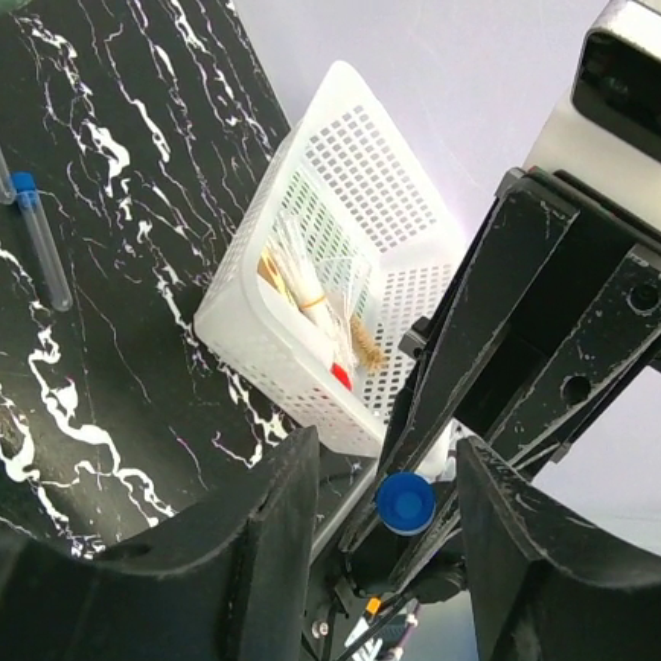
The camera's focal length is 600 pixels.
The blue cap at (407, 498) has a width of 1.3 cm.
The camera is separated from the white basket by 65.4 cm.
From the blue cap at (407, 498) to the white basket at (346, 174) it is 57.7 cm.
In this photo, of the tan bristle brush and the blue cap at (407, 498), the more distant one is the tan bristle brush.
